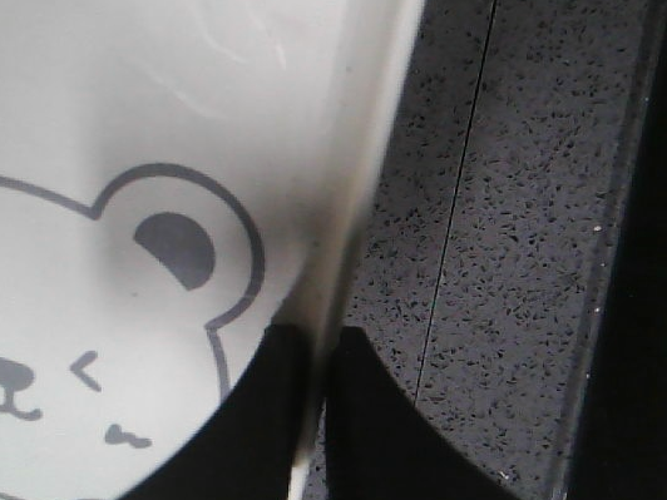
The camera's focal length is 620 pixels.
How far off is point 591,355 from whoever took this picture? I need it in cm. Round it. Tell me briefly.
Seen from the camera, point 591,355 lies at a depth of 24 cm.

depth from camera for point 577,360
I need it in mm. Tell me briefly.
From the lens, point 577,360 is about 244 mm away.

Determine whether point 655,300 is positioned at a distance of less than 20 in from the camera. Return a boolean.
True

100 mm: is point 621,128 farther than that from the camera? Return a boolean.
True

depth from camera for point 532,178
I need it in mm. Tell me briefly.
In this image, the depth of point 532,178 is roughly 242 mm.

